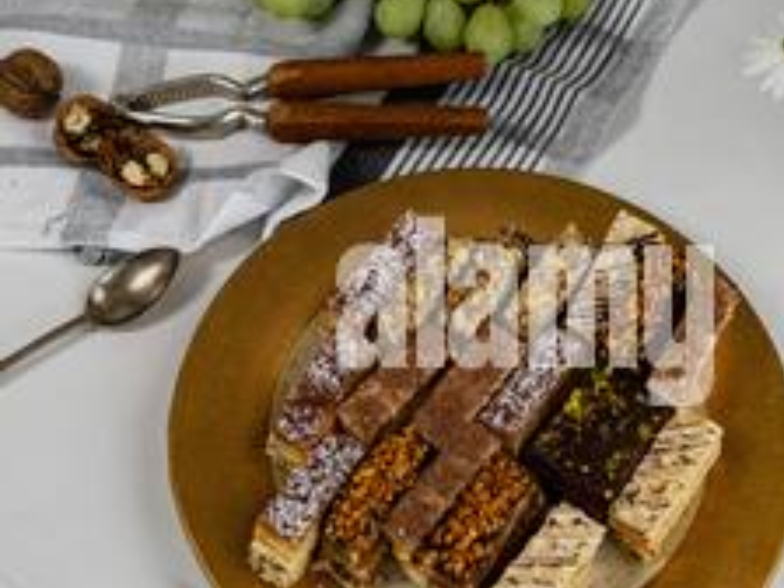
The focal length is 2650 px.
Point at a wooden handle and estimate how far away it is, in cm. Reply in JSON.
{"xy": [369, 124], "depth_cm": 143.1}
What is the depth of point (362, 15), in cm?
147.0
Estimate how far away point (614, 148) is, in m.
1.468
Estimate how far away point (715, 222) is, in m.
1.440
